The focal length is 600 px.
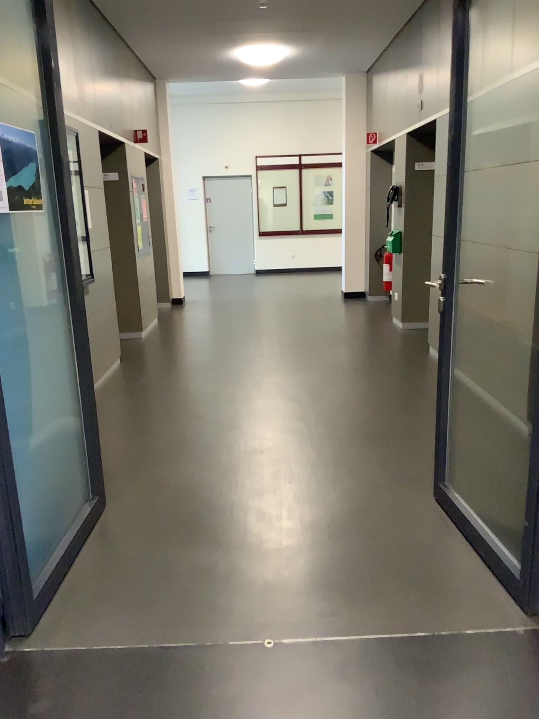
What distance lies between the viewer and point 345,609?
84.1 inches

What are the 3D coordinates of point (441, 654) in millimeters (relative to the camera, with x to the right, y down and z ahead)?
(542, 946, 1906)

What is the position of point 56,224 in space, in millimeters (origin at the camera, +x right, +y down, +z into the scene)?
(-901, -557, 2514)

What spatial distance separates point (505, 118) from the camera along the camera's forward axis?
367cm

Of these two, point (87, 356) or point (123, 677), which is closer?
point (123, 677)

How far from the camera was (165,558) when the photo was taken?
8.11ft

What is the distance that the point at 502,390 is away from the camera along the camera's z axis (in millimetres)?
4070

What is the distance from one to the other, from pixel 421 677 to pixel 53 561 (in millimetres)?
1406

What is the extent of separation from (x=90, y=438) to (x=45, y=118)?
140cm

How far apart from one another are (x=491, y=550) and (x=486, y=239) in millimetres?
2419

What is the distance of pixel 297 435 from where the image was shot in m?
3.75

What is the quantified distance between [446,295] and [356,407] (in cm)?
172

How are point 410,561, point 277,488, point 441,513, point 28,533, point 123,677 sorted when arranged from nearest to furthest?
point 123,677, point 28,533, point 410,561, point 441,513, point 277,488

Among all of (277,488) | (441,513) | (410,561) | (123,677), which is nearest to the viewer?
(123,677)

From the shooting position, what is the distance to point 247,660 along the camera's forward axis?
6.25ft

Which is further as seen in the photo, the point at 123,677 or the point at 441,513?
the point at 441,513

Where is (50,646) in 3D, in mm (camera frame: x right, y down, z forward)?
(-736, 965, 2002)

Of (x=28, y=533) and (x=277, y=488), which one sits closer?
(x=28, y=533)

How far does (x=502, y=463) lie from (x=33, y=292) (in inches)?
106

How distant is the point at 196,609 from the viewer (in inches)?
84.9

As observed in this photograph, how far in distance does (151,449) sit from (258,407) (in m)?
0.95

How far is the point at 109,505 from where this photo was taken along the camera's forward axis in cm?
294

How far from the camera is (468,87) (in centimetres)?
377
